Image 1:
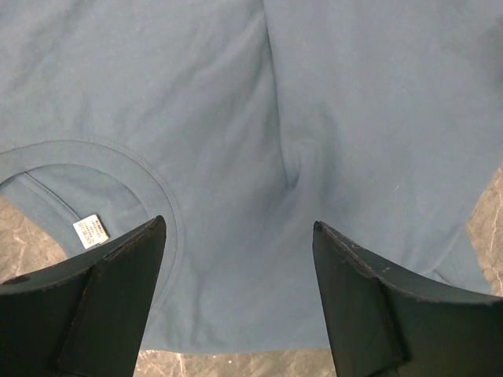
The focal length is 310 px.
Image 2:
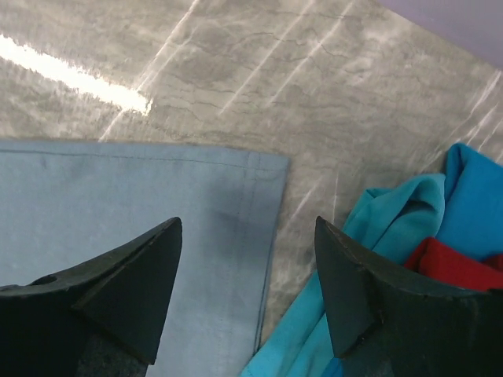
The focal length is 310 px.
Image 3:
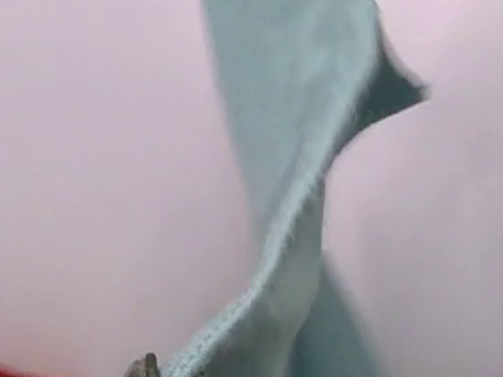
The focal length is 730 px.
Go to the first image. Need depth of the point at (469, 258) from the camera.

Around 12.5 inches.

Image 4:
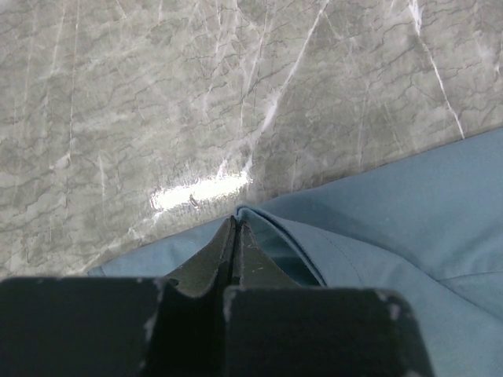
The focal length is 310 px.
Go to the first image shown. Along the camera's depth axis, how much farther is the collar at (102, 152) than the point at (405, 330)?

Around 8.6 inches.

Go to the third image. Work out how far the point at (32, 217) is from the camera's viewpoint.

Around 33.2 inches.

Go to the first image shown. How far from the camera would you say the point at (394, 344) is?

Around 2.6 inches.

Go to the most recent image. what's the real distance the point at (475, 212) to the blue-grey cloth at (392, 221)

Around 1.9 inches.

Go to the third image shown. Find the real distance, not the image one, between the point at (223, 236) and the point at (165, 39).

Around 8.3 inches.

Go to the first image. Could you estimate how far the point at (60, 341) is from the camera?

Around 2.7 inches.

